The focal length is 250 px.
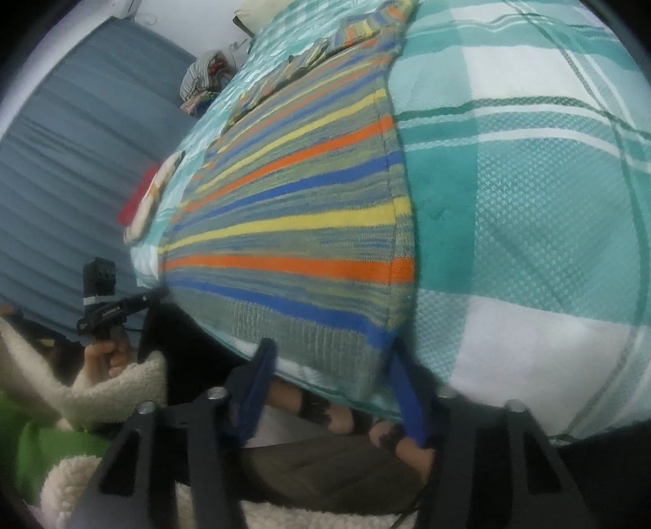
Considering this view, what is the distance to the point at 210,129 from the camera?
0.569 m

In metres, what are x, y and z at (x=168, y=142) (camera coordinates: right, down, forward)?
(-1.365, -1.154, 1.580)

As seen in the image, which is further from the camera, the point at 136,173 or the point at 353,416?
the point at 136,173

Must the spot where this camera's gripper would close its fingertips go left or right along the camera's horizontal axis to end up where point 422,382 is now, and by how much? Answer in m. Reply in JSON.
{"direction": "right", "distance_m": 0.033}

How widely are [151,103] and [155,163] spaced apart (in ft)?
1.949

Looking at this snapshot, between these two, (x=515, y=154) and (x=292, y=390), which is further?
(x=292, y=390)

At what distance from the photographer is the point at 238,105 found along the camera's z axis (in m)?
0.410

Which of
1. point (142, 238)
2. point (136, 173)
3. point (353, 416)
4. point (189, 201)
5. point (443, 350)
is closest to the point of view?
point (443, 350)

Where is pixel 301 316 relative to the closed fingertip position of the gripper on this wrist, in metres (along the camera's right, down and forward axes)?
(-0.015, -0.014, 0.006)

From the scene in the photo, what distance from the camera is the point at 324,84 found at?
0.611 ft

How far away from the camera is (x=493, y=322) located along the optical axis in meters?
0.077

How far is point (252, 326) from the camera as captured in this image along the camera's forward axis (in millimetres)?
165

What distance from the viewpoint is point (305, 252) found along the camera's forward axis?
0.140m

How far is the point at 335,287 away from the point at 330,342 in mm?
28

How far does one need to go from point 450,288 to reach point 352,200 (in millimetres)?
66

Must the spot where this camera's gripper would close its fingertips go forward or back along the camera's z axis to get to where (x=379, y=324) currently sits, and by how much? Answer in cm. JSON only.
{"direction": "back", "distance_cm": 2.7}

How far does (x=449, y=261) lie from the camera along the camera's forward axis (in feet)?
0.300

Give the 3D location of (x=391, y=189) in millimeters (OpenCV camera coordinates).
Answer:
(31, -42, 111)

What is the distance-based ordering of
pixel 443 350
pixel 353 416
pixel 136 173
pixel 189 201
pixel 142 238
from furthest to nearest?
pixel 136 173
pixel 142 238
pixel 353 416
pixel 189 201
pixel 443 350

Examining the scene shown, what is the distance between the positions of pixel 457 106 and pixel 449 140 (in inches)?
0.98

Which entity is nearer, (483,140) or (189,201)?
(483,140)

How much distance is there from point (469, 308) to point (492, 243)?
0.027m

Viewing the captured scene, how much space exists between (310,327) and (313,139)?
128 mm

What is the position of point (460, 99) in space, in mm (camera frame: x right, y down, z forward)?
(71, -95, 93)

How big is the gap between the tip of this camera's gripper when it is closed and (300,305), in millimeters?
27

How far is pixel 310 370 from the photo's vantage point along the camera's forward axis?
0.131m

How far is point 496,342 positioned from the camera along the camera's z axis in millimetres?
76
